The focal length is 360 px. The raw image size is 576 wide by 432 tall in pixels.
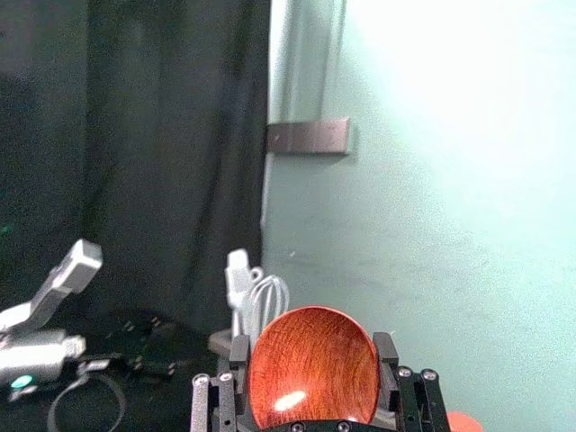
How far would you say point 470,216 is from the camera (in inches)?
29.84

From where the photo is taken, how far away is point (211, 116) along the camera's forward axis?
96.8 centimetres

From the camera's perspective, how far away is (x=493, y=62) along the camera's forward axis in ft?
2.401

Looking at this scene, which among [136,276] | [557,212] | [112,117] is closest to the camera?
[557,212]

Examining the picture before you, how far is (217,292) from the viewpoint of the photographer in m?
1.051

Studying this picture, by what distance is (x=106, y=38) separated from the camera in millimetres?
796

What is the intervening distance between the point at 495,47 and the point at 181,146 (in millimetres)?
756

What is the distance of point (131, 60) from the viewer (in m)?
0.839

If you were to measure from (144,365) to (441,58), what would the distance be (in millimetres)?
836

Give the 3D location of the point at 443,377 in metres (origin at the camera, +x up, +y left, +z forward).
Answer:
(-0.359, -0.348, 0.784)

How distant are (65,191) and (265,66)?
2.125 ft

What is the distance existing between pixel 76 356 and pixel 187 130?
65.0 centimetres

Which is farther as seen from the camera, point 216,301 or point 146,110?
point 216,301

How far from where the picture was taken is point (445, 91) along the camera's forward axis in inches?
30.97

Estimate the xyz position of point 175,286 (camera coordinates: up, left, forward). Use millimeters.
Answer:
(-190, 304, 960)

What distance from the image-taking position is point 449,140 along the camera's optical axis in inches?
30.81

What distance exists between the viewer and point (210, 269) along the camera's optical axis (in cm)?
100.7

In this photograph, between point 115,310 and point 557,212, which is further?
point 115,310

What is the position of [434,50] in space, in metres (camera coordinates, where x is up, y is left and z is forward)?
(0.379, -0.335, 0.803)

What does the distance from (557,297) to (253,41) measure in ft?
3.222

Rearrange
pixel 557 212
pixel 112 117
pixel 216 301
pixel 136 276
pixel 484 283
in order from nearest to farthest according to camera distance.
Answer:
1. pixel 557 212
2. pixel 484 283
3. pixel 112 117
4. pixel 136 276
5. pixel 216 301

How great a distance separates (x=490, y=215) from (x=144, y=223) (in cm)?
79.8
